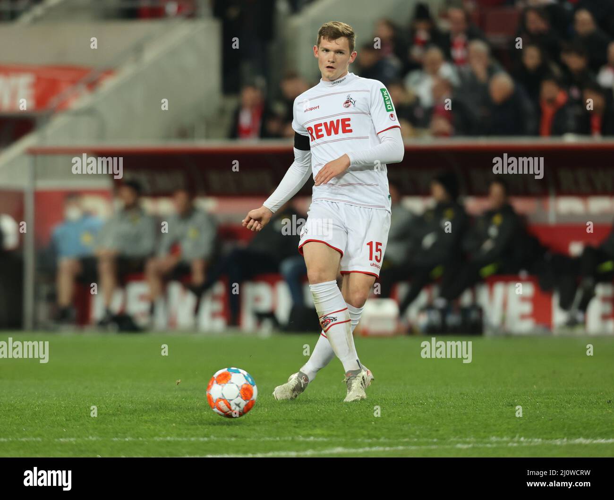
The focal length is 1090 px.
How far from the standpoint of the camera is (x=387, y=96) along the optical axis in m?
6.52

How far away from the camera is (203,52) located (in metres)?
18.7

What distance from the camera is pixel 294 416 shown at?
582 cm

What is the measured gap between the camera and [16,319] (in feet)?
52.1

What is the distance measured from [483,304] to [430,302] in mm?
698

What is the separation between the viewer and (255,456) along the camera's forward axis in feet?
14.9

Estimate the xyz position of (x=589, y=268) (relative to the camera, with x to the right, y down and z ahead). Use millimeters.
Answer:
(3573, 239, 13742)

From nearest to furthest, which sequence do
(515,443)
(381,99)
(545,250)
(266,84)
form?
(515,443), (381,99), (545,250), (266,84)

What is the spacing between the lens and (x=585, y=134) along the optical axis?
565 inches

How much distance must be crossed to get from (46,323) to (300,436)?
11.4 metres

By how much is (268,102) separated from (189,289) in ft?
11.9

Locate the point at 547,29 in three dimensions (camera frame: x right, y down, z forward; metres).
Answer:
(3.59, -3.29, 16.23)

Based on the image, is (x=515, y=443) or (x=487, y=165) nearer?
(x=515, y=443)

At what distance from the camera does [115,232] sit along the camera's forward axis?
15.5 meters

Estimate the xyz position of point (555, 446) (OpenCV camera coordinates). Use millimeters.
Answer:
(1113, 881, 4875)

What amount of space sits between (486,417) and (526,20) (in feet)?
38.2

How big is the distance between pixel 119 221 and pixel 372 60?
183 inches

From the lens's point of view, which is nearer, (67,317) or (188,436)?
(188,436)

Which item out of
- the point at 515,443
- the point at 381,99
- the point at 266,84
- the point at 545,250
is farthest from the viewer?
the point at 266,84

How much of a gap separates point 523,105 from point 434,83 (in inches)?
63.3

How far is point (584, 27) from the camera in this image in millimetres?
16062

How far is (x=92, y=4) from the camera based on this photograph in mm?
21188

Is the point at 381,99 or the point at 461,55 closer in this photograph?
the point at 381,99
